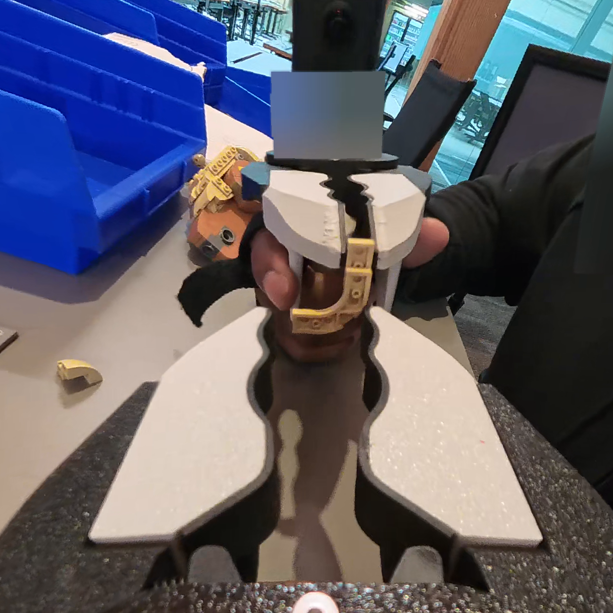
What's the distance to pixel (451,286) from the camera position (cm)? The depth is 37.1 cm.
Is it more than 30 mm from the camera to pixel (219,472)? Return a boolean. True
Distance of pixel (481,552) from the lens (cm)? That's 5.6 cm.
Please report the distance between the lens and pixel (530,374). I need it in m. Its depth is about 0.275 m.
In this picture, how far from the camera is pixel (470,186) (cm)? It's roughly 38.3 cm from the lens.
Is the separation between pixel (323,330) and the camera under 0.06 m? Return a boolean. False
